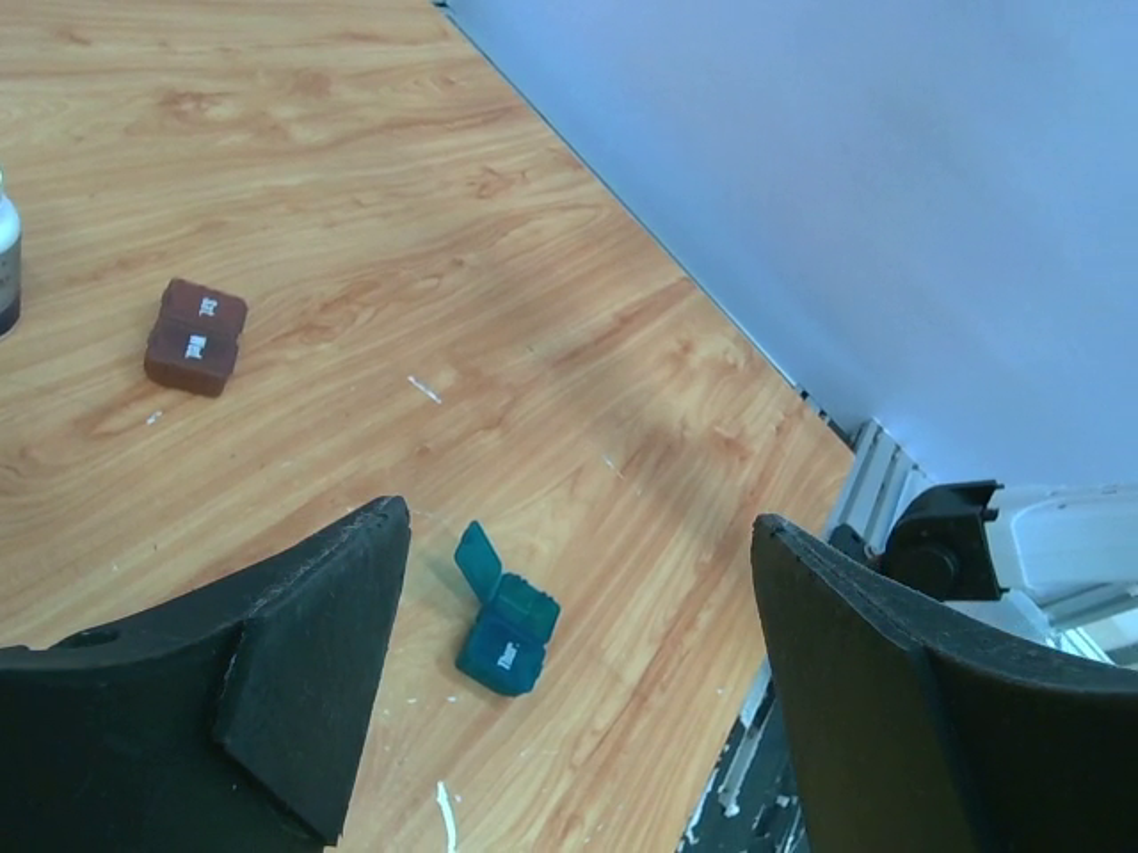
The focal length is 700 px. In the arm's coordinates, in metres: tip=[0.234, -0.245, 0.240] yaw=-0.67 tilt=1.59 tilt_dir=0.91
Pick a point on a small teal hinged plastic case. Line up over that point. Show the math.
Small teal hinged plastic case: pixel (504, 649)
Spot straight below the gripper: (307, 768)
Error right in the image: about 0.077 m
Error up in the image: about 0.066 m
Image right, in the arm's axes = (cos(yaw), sin(yaw)) = (cos(-0.67), sin(-0.67)) = (0.784, -0.621)
Image up, in the arm's axes = (-sin(yaw), cos(yaw)) = (0.621, 0.784)
Move = error right * image right + error up * image up = 0.077 * (0.784, -0.621) + 0.066 * (0.621, 0.784) = (0.101, 0.004) m
New position = tip + move = (0.234, -0.245) + (0.101, 0.004) = (0.335, -0.241) m
Length of the move = sqrt(0.101^2 + 0.004^2) = 0.101 m
Lined up to begin with (within 0.02 m)? 0.101 >= 0.02, so no
